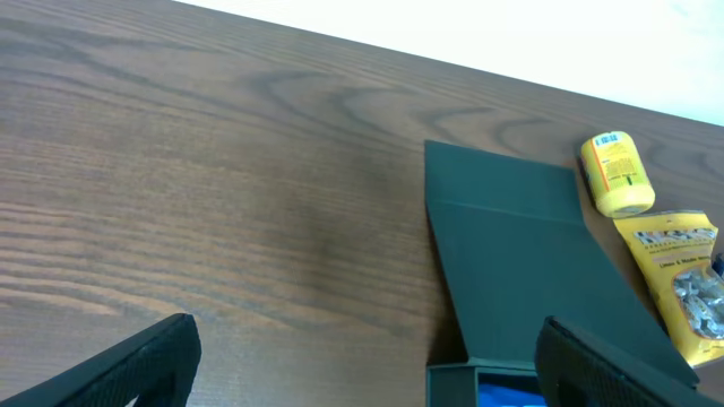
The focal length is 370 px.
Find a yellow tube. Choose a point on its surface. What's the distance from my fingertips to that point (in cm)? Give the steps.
Where the fingertips would meet: pixel (361, 333), depth ~ 9.5 cm
Yellow tube: pixel (618, 173), depth ~ 41.9 cm
Ahead = object depth - fingertip depth = 41.9 - 9.5 = 32.4 cm
Right of the fingertips ~ 29.2 cm
Down from the fingertips ~ -6.9 cm
Total distance = sqrt(ahead**2 + right**2 + down**2) = sqrt(32.4**2 + 29.2**2 + (-6.9)**2) = 44.2 cm
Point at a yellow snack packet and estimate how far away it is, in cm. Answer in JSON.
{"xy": [679, 282], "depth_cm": 39.3}
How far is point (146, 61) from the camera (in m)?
0.383
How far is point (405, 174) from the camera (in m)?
0.403
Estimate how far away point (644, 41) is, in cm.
47.5
